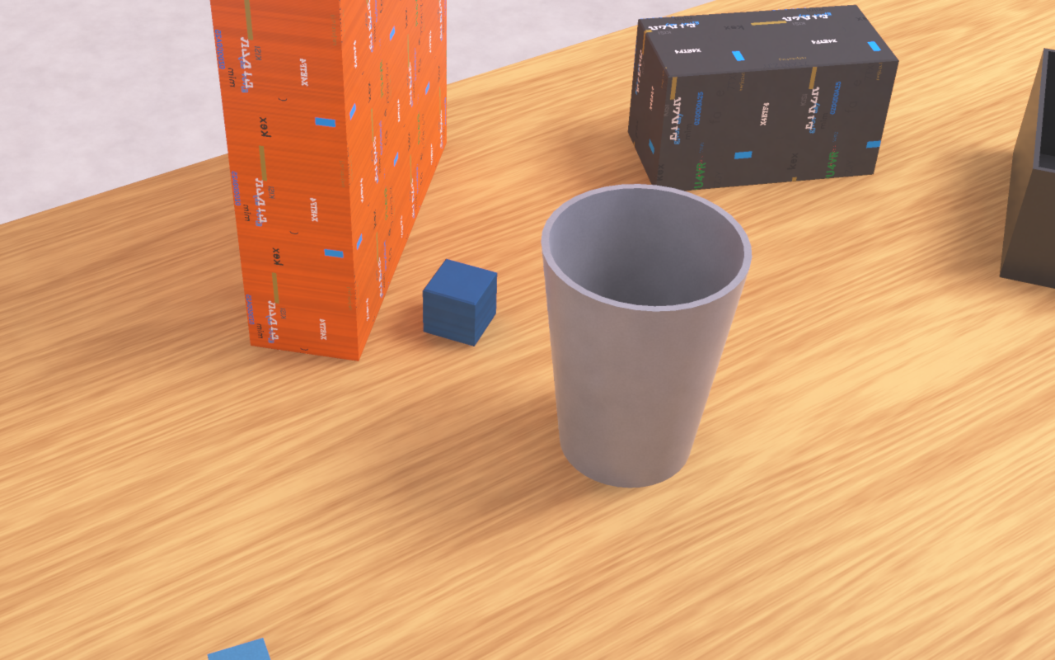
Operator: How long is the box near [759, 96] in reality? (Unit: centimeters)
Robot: The longest side of the box near [759, 96] is approximately 14 centimetres.
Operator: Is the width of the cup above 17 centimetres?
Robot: No
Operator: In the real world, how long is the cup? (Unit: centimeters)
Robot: Measured end to end, the cup is approximately 13 centimetres.
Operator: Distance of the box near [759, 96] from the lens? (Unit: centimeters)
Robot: The camera is separated from the box near [759, 96] by 77 centimetres.
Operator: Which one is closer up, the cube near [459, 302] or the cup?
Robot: In this photo, of the cube near [459, 302] and the cup, the one closer to the camera is the cup.
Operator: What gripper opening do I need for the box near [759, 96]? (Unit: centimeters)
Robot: The span of the box near [759, 96] from edge to edge is 9 centimetres.
